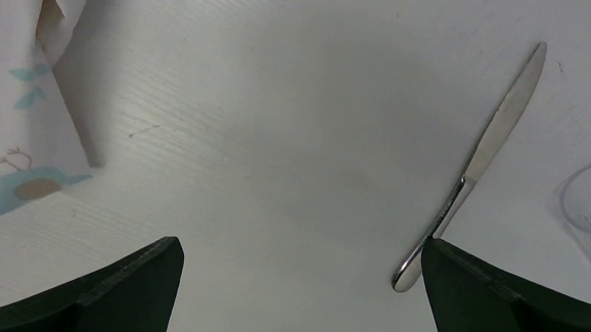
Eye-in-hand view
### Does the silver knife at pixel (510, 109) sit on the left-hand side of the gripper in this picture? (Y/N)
N.

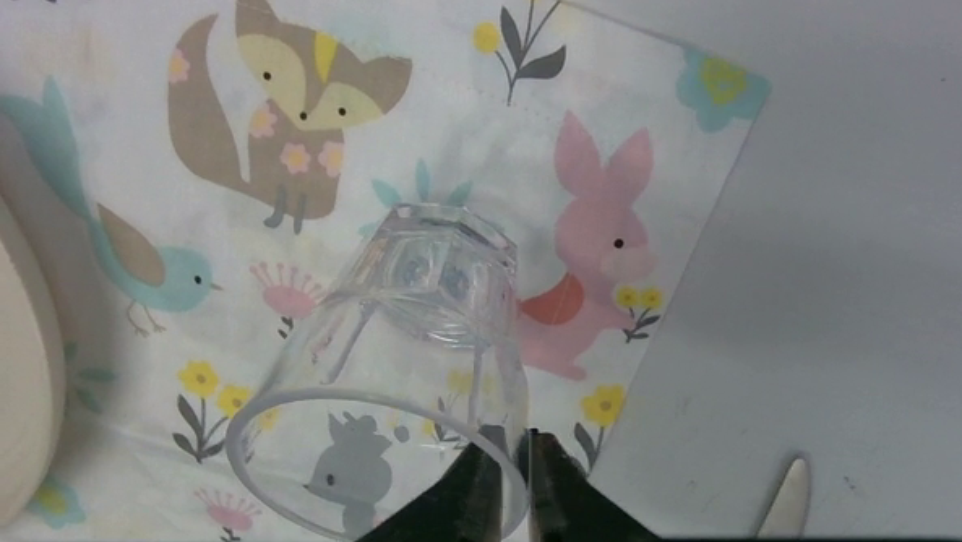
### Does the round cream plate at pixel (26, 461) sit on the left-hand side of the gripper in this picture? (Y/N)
Y.

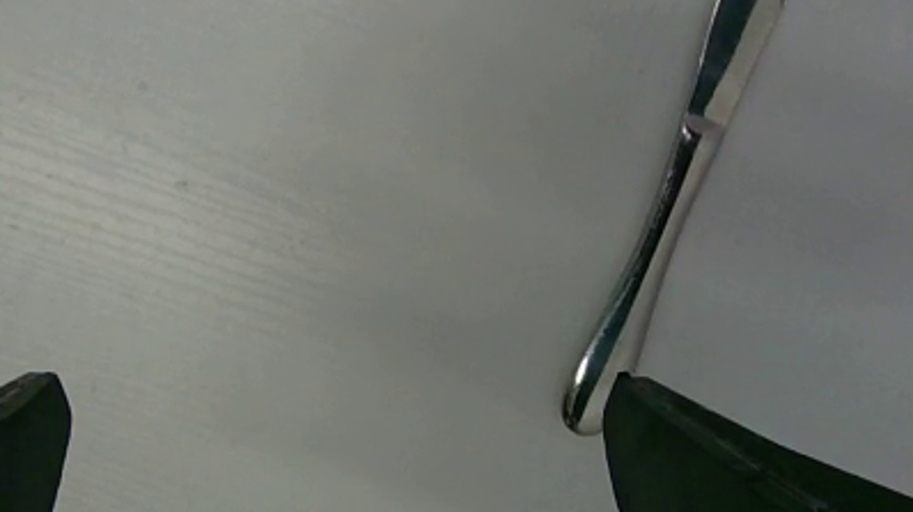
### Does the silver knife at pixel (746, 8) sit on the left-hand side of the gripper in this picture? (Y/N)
N.

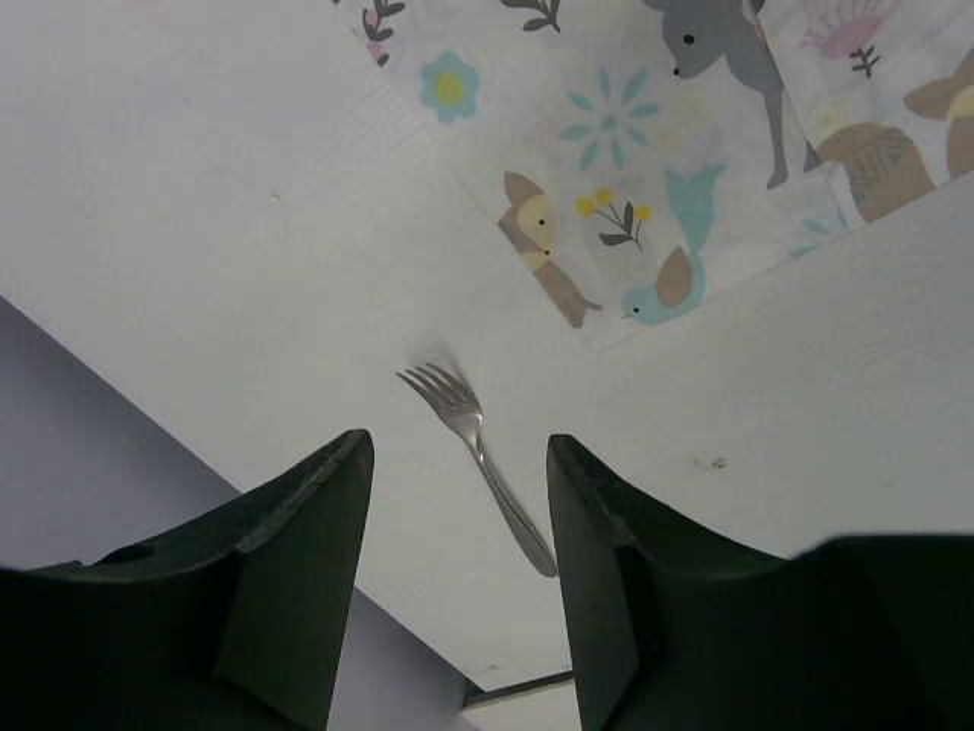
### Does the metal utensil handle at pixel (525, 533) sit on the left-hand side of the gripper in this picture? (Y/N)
N.

